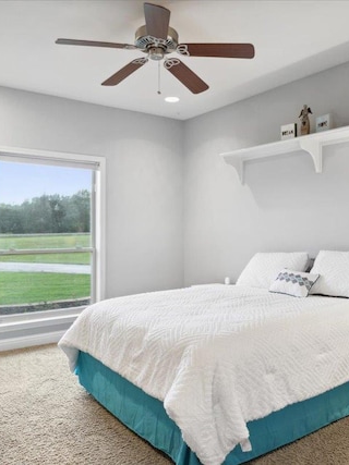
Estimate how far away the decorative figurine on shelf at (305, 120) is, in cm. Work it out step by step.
Edges: (306, 104), (303, 135)
Actual span ≈ 28.2 cm
Apparent span = √((306 - 303)² + (135 - 104)²) = 31 px
Focal length ≈ 410 px
Distance = focal length · actual span / apparent span = 410 · 28.2 / 31 = 373.0 cm
